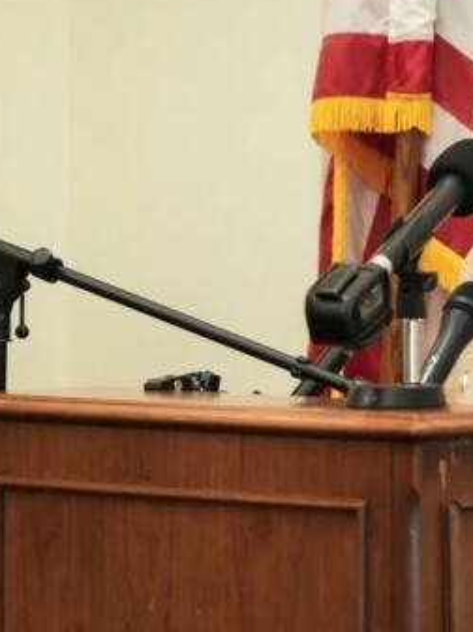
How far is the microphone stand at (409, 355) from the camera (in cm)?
352.5
